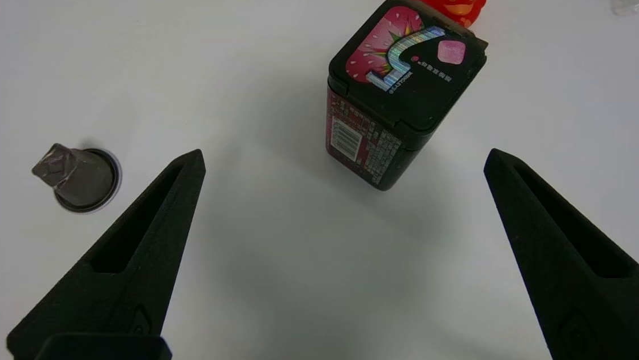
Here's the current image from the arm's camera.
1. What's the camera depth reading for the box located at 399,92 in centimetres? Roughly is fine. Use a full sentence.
The estimated depth of the box located at 399,92 from the camera is 12 cm.
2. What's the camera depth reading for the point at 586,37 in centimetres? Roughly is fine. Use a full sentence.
The estimated depth of the point at 586,37 from the camera is 22 cm.
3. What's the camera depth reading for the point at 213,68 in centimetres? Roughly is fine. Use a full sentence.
The estimated depth of the point at 213,68 from the camera is 22 cm.
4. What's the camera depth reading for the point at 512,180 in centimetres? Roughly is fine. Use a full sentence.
The estimated depth of the point at 512,180 from the camera is 10 cm.
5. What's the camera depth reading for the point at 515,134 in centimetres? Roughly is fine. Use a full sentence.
The estimated depth of the point at 515,134 from the camera is 20 cm.
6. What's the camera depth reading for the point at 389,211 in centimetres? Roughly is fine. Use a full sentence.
The estimated depth of the point at 389,211 from the camera is 19 cm.
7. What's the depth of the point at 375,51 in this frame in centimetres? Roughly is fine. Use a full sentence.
The estimated depth of the point at 375,51 from the camera is 13 cm.
